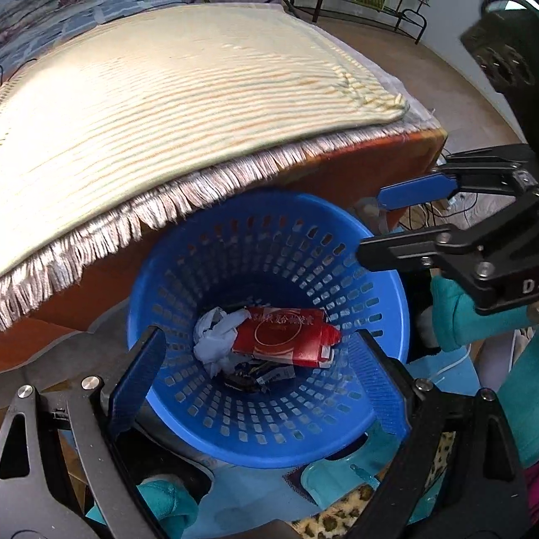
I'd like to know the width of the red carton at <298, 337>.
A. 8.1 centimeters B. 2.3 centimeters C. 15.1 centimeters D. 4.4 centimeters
A. 8.1 centimeters
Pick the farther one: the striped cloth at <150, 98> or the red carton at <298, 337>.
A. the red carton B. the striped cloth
A. the red carton
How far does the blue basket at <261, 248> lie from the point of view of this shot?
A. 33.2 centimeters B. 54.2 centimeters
A. 33.2 centimeters
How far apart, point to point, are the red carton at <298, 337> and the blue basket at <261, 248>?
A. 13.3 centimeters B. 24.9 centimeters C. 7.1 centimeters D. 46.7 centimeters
A. 13.3 centimeters
